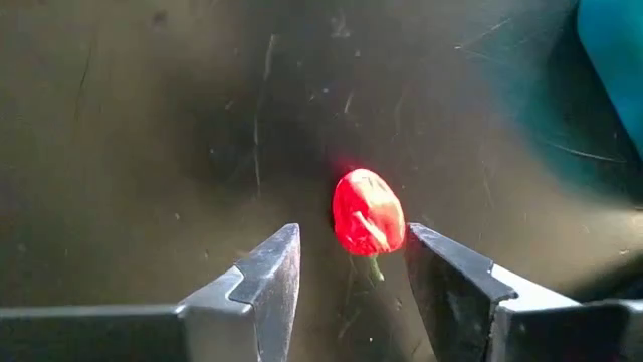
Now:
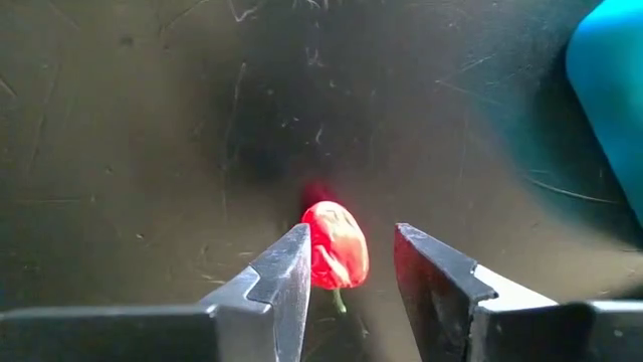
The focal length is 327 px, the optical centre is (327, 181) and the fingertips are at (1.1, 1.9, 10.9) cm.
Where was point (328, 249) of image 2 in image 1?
[365, 215]
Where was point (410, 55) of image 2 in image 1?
[430, 23]
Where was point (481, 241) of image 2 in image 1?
[504, 208]
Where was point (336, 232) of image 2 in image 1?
[371, 198]
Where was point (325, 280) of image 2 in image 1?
[363, 246]
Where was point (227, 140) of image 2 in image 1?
[259, 114]
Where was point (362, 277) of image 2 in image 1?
[399, 241]
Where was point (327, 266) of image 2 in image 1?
[365, 232]
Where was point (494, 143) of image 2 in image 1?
[513, 108]
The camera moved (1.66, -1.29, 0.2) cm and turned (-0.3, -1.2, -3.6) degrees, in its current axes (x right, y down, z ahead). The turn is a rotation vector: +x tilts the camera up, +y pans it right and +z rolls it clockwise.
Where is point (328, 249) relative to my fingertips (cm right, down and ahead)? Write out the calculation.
Match in image 1: (365, 215)
Lens distortion: small
With the camera's turn undone = (365, 215) rotated by (0.3, 1.2, 3.6) degrees = (370, 216)
Disparity in x = 370 − 328 = 42 px
Pixels from centre = 370 − 327 = 43 px
Depth = (focal length × move right − pixels from centre × move ahead) ÷ disparity = (327 × 1.66 − 43 × 0.2) ÷ 42 = (542.82 − 8.6) ÷ 42 = 534.22 ÷ 42 = 12.7 cm
Right of the camera = (x − centre x) × depth ÷ focal length = (328 − 327) × 12.7 ÷ 327 = 0.0 cm
Down from the camera = (y − centre y) × depth ÷ focal length = (249 − 181) × 12.7 ÷ 327 = 2.6 cm
Offset = (right, down, depth) − fingertips = (0.0, 2.6, 12.7) − (1.1, 1.9, 10.9) = (-1.1, 0.7, 1.8) cm
If I closed now, would that point be between the fingertips? maybe
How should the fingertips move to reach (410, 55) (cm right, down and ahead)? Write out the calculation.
Match in image 1: (430, 23)
Lens distortion: small
With the camera's turn undone = (430, 23) rotated by (0.3, 1.2, 3.6) degrees = (448, 27)
Disparity in x = 448 − 410 = 38 px
Pixels from centre = 448 − 327 = 121 px
Depth = (focal length × move right − pixels from centre × move ahead) ÷ disparity = (327 × 1.66 − 121 × 0.2) ÷ 38 = (542.82 − 24.2) ÷ 38 = 518.62 ÷ 38 = 13.6 cm
Right of the camera = (x − centre x) × depth ÷ focal length = (410 − 327) × 13.6 ÷ 327 = 3.5 cm
Down from the camera = (y − centre y) × depth ÷ focal length = (55 − 181) × 13.6 ÷ 327 = -5.2 cm
Offset = (right, down, depth) − fingertips = (3.5, -5.2, 13.6) − (1.1, 1.9, 10.9) = (2.4, -7.1, 2.7) cm
If I closed now, would that point be between the fingertips? no
